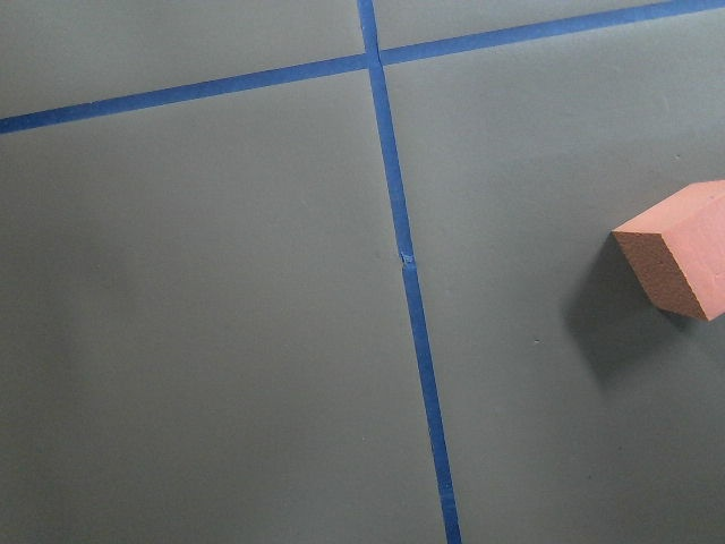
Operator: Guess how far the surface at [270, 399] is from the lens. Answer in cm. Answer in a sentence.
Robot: It's 36.0 centimetres away.
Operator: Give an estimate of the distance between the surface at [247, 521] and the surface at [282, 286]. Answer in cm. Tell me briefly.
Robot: About 16.6 centimetres, straight-line.
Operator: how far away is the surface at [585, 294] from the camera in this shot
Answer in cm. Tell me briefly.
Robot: Somewhere near 35.6 centimetres.
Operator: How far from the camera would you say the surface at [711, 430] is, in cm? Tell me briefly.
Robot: Depth: 36.1 centimetres.
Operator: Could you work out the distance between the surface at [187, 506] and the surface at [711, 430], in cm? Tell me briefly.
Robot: roughly 36.6 centimetres
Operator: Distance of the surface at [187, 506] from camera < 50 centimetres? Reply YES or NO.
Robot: YES
